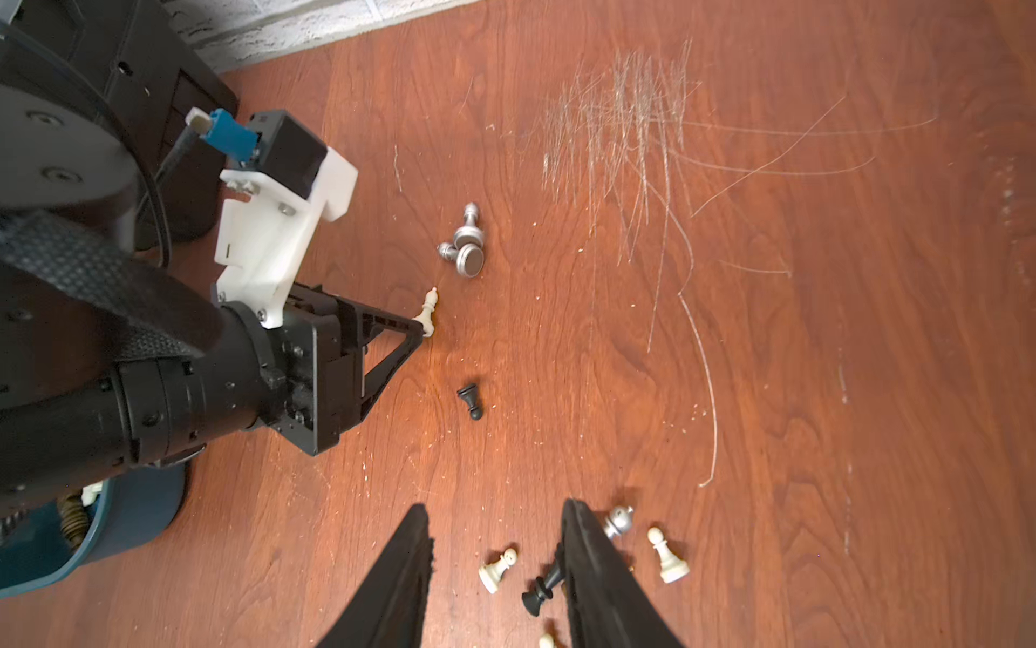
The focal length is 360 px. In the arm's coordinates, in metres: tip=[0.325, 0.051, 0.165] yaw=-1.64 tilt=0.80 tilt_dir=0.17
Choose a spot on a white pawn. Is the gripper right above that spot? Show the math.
White pawn: at (674, 568)
Spot straight below the gripper: (558, 477)
Error right in the image ≈ 0.063 m
Error up in the image ≈ -0.040 m
Image right, in the arm's axes = (cos(yaw), sin(yaw)) = (cos(-1.64), sin(-1.64)) = (-0.069, -0.998)
Image up, in the arm's axes = (-sin(yaw), cos(yaw)) = (0.998, -0.069)
Move = error right × image right + error up × image up = 0.063 × (-0.069, -0.998) + (-0.040) × (0.998, -0.069) = (-0.044, -0.060) m
Goal = tip + move = (0.325, 0.051) + (-0.044, -0.060) = (0.281, -0.009) m
Distance to move = √((-0.044)² + (-0.060)²) = 0.074 m
Lined up (within 0.02 m)? 0.074 ≥ 0.02, so no
